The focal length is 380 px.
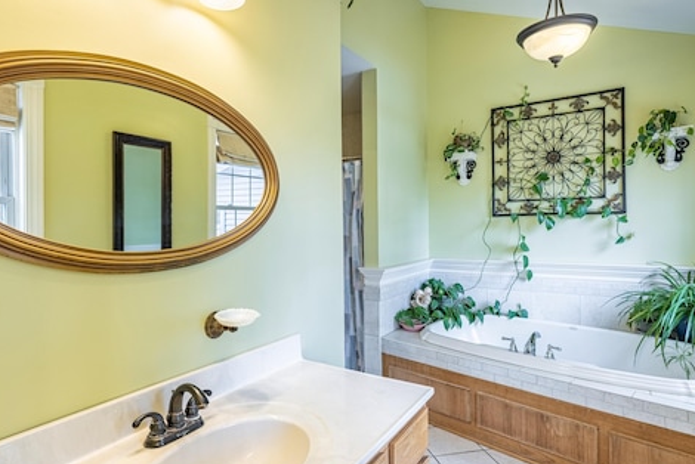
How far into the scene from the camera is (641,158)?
264 cm

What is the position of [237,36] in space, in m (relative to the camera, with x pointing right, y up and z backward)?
(-0.38, 0.69, -1.35)

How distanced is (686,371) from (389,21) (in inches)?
117

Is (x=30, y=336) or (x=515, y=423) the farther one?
(x=515, y=423)

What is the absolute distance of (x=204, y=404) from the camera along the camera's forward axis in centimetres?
104

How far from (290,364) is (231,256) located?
19.9 inches

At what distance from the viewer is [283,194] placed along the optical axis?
1531 mm

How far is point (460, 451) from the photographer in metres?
2.34

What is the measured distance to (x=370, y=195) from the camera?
9.11 feet

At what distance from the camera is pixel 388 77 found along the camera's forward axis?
2.83 m

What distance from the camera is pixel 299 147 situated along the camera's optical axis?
1.61 meters

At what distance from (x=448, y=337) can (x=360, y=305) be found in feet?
2.33

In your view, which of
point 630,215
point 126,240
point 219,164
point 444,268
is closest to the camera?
point 126,240

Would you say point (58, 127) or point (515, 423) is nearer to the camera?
point (58, 127)

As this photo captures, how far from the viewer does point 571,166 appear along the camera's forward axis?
2.86 meters

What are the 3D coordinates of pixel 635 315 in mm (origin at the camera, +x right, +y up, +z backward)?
(1966, -569, -2489)

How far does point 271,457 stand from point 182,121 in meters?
1.02

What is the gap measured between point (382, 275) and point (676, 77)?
249 centimetres

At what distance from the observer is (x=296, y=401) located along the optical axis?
47.7 inches

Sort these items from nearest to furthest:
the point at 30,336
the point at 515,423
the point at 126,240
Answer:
1. the point at 30,336
2. the point at 126,240
3. the point at 515,423

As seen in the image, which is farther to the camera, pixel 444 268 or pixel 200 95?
pixel 444 268

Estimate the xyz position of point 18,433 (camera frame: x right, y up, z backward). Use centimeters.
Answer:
(-72, -44, -87)

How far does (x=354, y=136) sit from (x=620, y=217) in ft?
7.61
